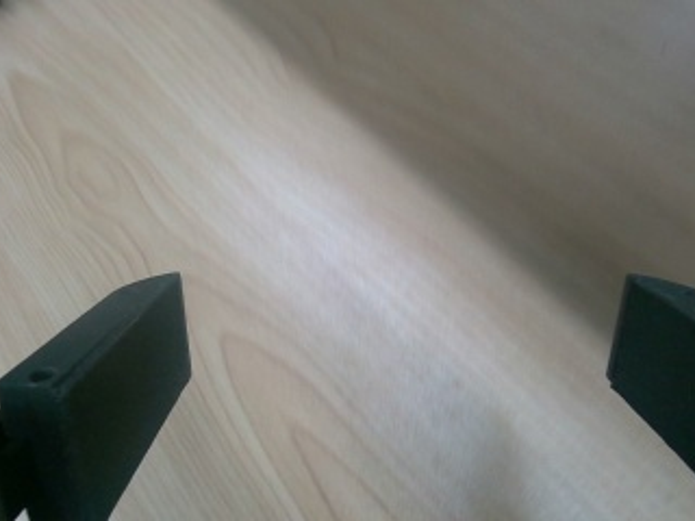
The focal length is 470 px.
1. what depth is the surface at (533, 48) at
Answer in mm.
Depth: 253 mm.
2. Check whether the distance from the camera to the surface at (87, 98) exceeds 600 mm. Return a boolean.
False
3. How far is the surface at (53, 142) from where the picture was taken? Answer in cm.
I'd say 22.7 cm.
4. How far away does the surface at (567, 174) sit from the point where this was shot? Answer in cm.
Close to 21.4 cm.
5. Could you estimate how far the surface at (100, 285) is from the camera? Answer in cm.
The surface at (100, 285) sits about 19.1 cm away.
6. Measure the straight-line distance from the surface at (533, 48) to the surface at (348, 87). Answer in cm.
~10.3 cm
